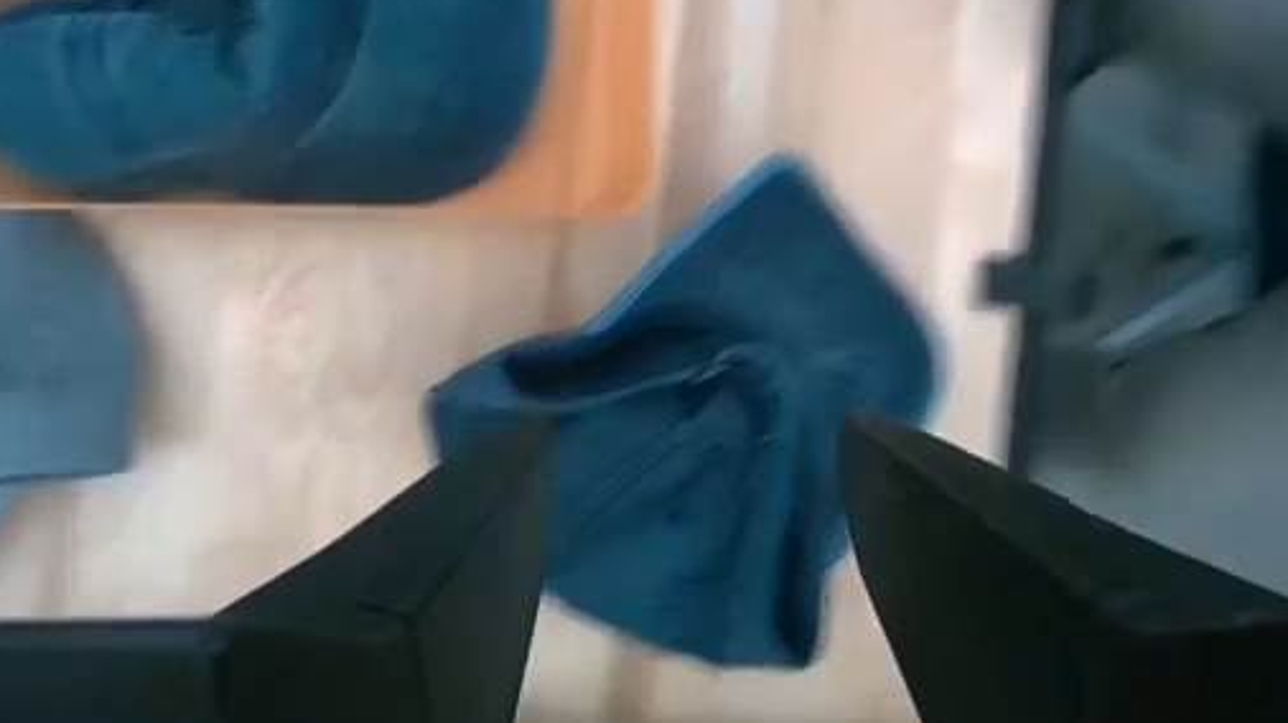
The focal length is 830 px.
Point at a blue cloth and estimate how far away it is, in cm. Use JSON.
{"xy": [291, 49], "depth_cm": 28.4}
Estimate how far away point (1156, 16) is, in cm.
39.9
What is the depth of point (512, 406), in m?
0.29
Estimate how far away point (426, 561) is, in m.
0.07
